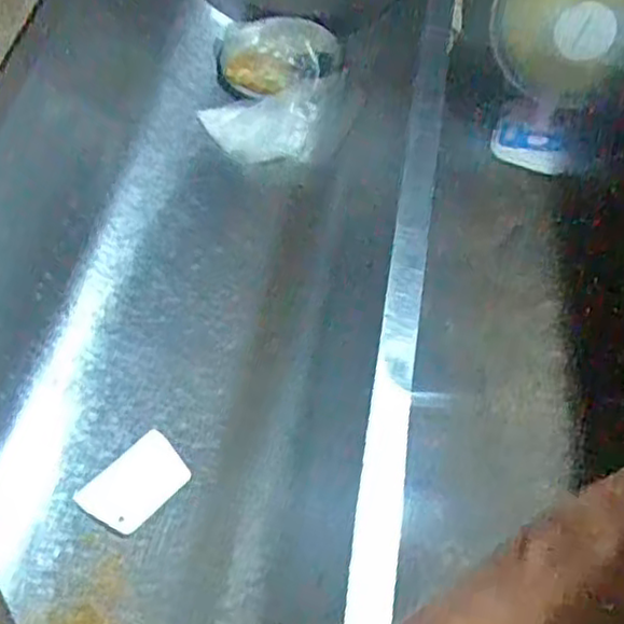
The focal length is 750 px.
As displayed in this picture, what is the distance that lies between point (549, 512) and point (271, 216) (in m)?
0.872

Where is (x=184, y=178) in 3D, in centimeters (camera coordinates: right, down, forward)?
(-20.0, -20.9, 117.3)

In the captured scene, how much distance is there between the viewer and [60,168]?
103.3 cm

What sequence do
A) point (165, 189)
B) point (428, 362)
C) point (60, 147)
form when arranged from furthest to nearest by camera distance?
point (165, 189), point (60, 147), point (428, 362)

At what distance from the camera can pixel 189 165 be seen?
1179 millimetres

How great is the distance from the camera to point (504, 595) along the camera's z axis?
0.397 meters

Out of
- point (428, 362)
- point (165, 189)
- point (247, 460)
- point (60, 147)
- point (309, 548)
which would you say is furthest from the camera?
point (165, 189)

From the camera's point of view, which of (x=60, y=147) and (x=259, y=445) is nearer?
(x=259, y=445)

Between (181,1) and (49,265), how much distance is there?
51.1 cm

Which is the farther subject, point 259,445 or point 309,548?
point 259,445

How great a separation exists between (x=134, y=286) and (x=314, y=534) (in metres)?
0.440

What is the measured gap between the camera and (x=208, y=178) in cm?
119.0

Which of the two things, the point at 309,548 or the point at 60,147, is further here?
the point at 60,147

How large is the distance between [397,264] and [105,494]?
446 millimetres

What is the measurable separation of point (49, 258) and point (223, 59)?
1.535 feet

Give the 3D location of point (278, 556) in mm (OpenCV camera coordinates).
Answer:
(-38, 277, 839)

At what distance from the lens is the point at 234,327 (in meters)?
1.039

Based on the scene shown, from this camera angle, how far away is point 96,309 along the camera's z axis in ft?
3.327

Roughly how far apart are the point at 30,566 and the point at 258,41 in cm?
89.8

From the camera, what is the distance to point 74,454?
0.905 meters

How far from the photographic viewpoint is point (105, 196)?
3.556 ft

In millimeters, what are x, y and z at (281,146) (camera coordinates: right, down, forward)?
(-49, -264, 1204)

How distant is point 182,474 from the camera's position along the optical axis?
3.018 feet
